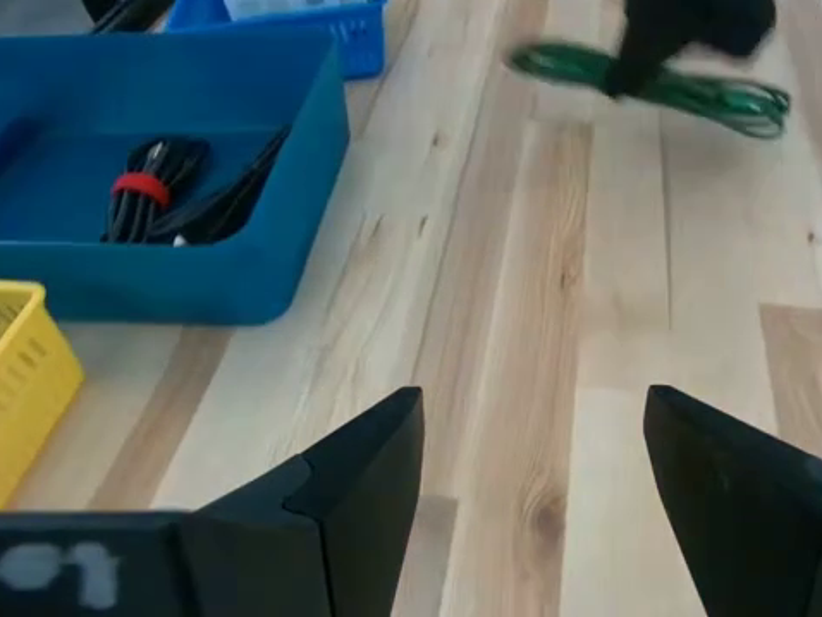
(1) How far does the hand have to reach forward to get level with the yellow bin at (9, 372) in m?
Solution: 0.105 m along the approach axis.
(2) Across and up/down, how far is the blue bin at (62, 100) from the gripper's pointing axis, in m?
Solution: Move the gripper 0.309 m left and 0.065 m up.
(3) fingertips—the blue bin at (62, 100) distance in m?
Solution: Roughly 0.446 m.
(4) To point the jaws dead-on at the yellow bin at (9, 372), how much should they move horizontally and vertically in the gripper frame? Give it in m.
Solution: You'd move 0.205 m left and 0.043 m down.
